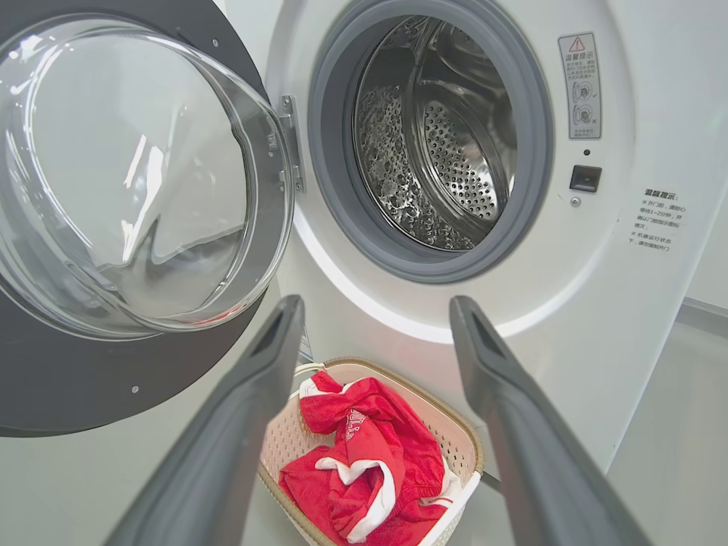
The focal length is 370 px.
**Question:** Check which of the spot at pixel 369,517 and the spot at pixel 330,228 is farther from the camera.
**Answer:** spot at pixel 330,228

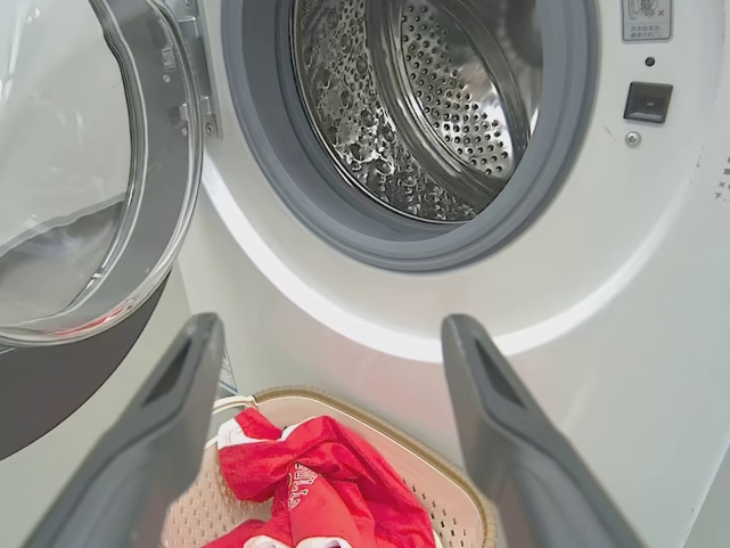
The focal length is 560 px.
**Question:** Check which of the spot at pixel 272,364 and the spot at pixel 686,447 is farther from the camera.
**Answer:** spot at pixel 272,364

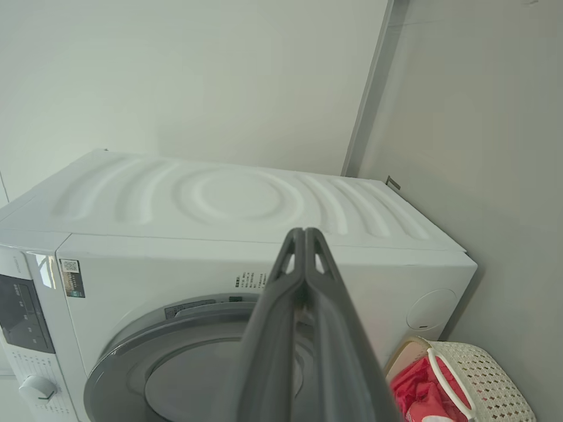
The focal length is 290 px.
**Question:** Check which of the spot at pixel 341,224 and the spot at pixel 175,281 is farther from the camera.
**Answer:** spot at pixel 341,224

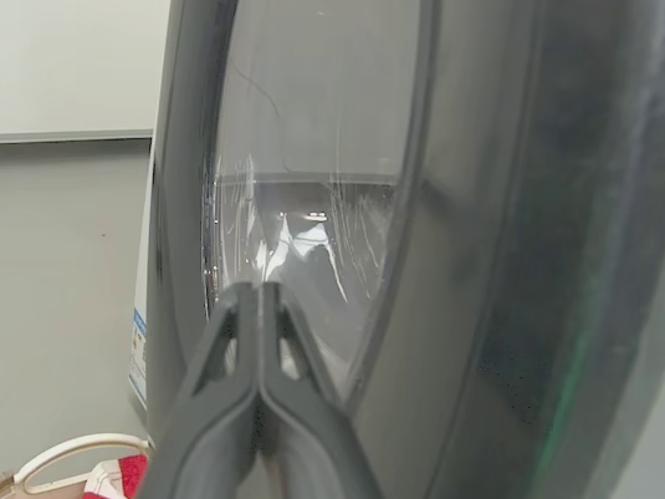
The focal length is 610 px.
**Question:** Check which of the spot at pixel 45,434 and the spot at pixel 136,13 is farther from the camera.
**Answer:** spot at pixel 136,13

